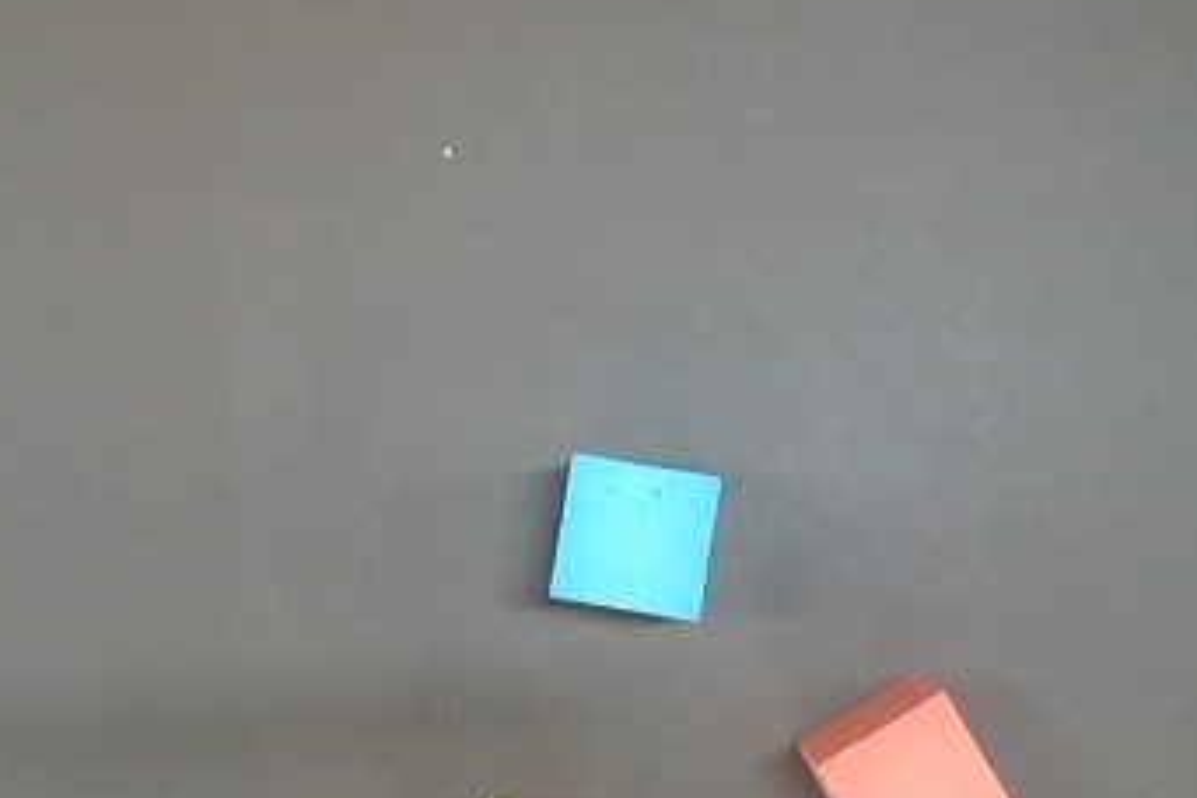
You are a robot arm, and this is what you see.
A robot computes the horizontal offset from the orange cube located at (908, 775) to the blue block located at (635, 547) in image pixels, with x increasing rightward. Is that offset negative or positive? Negative.
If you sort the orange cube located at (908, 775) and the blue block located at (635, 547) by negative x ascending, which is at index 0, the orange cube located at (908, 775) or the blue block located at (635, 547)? The orange cube.
